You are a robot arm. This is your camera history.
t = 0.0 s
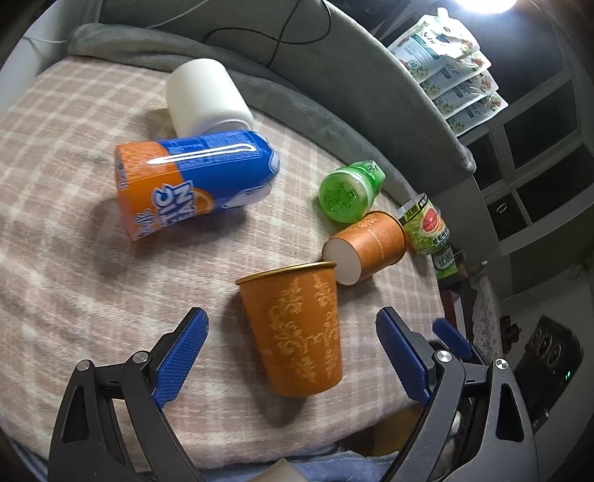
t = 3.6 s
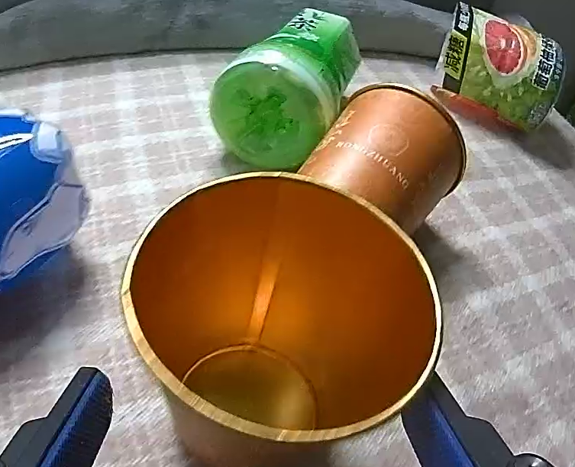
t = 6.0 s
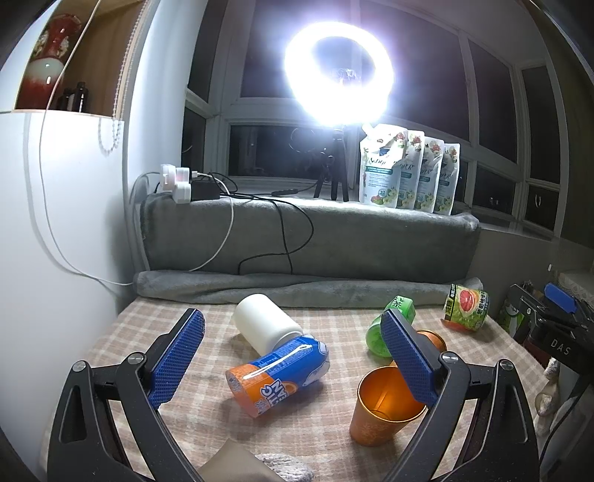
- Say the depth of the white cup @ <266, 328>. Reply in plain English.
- The distance from the camera to the white cup @ <266, 328> is 284 mm.
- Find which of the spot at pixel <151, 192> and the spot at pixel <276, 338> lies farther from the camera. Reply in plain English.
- In terms of distance to the camera, between the spot at pixel <151, 192> and the spot at pixel <276, 338> the larger belongs to the spot at pixel <151, 192>.
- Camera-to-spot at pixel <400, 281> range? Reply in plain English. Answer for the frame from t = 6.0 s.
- The depth of the spot at pixel <400, 281> is 446 mm.
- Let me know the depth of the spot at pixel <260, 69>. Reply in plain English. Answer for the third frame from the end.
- The distance from the camera to the spot at pixel <260, 69> is 251 mm.
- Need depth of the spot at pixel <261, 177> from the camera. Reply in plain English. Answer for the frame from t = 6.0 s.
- The distance from the camera to the spot at pixel <261, 177> is 1161 mm.
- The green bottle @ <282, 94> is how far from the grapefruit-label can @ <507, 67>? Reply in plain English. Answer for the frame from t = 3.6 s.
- A string stretched from the grapefruit-label can @ <507, 67> to the green bottle @ <282, 94> would measure 194 mm.
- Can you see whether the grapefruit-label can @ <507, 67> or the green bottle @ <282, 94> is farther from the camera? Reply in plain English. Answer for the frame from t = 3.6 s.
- Out of the grapefruit-label can @ <507, 67> and the green bottle @ <282, 94>, the one further from the camera is the grapefruit-label can.
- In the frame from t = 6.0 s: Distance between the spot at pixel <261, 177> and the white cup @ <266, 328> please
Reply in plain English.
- A string stretched from the spot at pixel <261, 177> to the white cup @ <266, 328> would measure 1004 mm.
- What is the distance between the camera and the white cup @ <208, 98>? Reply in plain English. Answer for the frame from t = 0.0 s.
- The distance between the lens and the white cup @ <208, 98> is 147 mm.
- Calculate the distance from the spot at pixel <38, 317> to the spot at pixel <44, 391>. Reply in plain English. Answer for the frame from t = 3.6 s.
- As the crow flies, the spot at pixel <38, 317> to the spot at pixel <44, 391> is 33 mm.
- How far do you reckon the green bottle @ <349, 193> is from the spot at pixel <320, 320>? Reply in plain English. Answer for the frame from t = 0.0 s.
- A straight line from the green bottle @ <349, 193> to the spot at pixel <320, 320> would be 162 mm long.
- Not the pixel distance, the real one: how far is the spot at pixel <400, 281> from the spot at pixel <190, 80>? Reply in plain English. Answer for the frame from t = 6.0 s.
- Measured in 3D, the distance from the spot at pixel <400, 281> to the spot at pixel <190, 80> is 1062 mm.
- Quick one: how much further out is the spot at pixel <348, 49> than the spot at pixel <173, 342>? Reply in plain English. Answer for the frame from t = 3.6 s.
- The difference in camera distance, the spot at pixel <348, 49> minus the spot at pixel <173, 342>, is 146 mm.
